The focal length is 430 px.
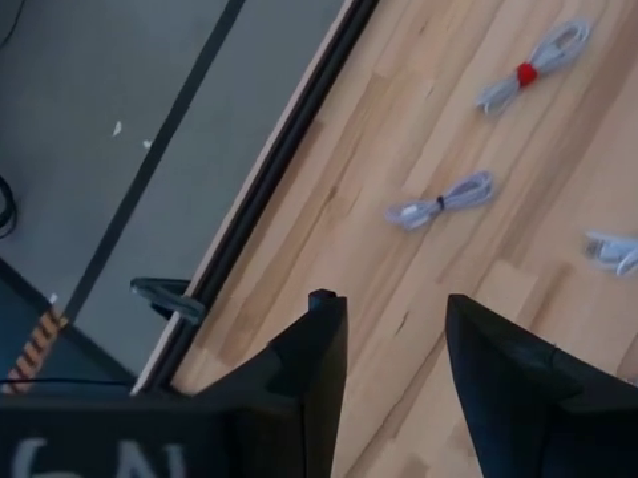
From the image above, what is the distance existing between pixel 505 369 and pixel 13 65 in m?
2.789

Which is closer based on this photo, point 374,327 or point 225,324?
point 374,327

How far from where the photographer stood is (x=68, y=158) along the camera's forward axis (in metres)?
2.031

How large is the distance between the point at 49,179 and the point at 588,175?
2.231 metres

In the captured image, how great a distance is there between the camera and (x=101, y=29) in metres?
2.064

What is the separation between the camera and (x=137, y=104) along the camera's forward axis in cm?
191.9

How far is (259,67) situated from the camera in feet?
5.549

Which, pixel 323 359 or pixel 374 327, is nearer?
pixel 323 359

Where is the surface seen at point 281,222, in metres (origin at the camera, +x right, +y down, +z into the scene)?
(-0.042, -0.019, 0.504)

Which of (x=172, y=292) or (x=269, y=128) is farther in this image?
(x=269, y=128)

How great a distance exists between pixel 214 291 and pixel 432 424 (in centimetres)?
28.3

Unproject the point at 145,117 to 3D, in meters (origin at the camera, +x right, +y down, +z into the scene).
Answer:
(-0.722, -0.511, 1.890)

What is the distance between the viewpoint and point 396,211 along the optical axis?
43.9 cm

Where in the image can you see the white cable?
(441,202)

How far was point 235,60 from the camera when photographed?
174.3 centimetres

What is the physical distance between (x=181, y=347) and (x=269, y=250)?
0.516 feet

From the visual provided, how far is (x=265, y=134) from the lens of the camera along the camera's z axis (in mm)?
1634

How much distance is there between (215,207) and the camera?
5.515ft
